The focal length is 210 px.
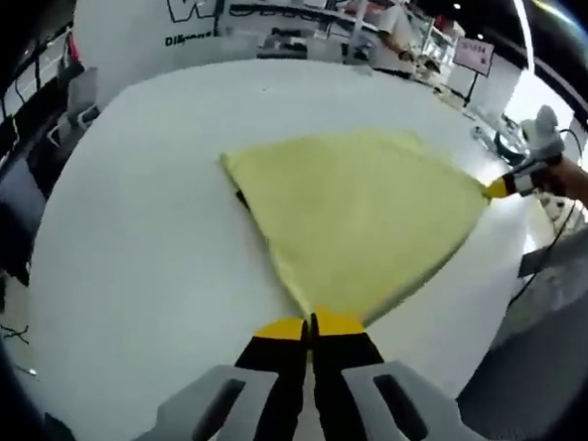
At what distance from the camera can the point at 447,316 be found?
5.24 inches

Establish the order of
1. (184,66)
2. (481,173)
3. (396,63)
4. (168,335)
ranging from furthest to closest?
(396,63) > (184,66) > (481,173) > (168,335)

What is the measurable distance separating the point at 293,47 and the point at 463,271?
2.61m

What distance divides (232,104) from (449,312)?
44.7 cm

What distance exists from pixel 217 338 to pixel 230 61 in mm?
1291

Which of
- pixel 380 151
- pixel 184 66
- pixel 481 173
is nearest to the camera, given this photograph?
pixel 380 151

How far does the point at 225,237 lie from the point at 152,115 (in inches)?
14.10

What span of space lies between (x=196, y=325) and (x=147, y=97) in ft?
2.00

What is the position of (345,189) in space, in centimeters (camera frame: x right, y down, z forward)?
(5.3, -3.3, 21.3)

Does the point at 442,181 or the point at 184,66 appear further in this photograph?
the point at 184,66

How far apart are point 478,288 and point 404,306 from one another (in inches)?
4.25

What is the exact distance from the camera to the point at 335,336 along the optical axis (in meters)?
0.08

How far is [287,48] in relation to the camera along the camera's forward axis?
1795 millimetres

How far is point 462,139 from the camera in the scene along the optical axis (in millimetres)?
456

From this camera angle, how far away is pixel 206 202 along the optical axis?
0.19 meters

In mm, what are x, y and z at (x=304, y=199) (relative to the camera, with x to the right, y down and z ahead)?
(10, -20, 196)

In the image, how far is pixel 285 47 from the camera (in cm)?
182.2

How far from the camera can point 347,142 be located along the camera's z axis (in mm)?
278

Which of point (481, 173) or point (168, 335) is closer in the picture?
point (168, 335)

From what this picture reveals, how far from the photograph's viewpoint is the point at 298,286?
14.1 cm

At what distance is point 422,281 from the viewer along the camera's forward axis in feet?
0.51

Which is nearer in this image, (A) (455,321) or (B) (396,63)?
(A) (455,321)

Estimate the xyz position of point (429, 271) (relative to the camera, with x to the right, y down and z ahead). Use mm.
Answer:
(125, 47, 162)
